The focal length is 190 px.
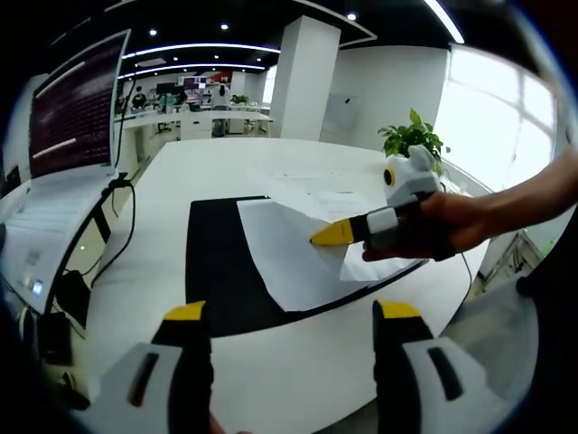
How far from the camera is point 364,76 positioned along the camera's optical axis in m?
2.511

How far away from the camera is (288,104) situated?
2525 mm

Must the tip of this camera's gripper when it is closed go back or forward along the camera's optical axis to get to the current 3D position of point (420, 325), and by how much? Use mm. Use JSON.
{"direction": "back", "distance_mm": 49}

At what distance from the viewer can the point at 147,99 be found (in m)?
3.519

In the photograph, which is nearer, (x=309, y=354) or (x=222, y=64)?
(x=309, y=354)

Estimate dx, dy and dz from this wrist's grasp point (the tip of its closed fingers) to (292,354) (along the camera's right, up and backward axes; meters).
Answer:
(-0.003, -0.105, -0.069)

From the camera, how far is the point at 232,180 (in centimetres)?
53.4

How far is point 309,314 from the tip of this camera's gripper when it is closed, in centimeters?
14.4

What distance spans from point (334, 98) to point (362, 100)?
659 mm

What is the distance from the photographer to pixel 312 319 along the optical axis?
230 mm

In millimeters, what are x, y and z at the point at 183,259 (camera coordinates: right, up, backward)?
(-177, -70, -272)

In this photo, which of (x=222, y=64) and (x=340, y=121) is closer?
(x=340, y=121)

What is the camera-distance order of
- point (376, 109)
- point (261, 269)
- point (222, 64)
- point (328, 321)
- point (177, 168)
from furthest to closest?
point (222, 64) → point (376, 109) → point (177, 168) → point (261, 269) → point (328, 321)

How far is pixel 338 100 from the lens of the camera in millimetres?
3072

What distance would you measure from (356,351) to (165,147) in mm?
1047

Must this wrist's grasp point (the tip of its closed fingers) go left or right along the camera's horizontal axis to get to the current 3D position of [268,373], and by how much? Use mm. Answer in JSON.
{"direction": "left", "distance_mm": 29}

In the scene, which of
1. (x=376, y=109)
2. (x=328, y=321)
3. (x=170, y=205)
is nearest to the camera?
(x=328, y=321)

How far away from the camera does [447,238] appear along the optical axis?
0.175 metres

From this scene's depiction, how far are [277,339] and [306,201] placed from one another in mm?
338

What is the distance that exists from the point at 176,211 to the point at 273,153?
0.561 m

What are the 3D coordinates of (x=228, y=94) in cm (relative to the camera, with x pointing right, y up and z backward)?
(-152.1, 293.7, -370.0)

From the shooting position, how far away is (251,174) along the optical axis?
1.932 ft

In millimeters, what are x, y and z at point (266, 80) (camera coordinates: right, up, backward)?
(-926, 5151, -5779)

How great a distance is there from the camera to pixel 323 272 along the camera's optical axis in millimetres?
297

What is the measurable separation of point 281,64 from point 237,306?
3.417 metres

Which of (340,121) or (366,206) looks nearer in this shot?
(366,206)

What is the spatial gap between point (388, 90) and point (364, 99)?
518 millimetres
